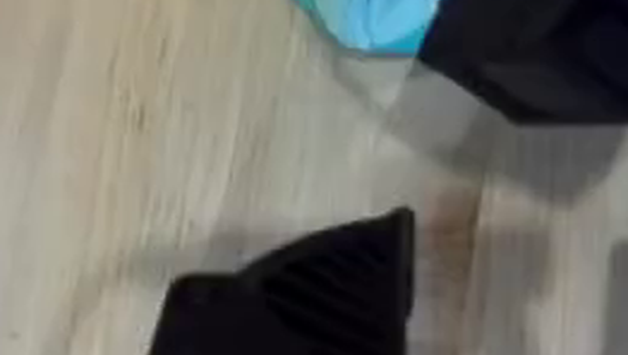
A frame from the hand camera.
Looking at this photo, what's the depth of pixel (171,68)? approx. 37.9 centimeters
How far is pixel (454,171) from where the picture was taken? approx. 36.0 centimeters
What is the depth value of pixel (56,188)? approx. 37.4 centimeters
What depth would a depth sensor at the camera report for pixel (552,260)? approx. 35.0 centimeters
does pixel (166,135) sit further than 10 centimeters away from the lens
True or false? true
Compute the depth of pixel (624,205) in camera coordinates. approx. 35.2 centimeters
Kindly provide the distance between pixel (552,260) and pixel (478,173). approx. 4.7 centimeters
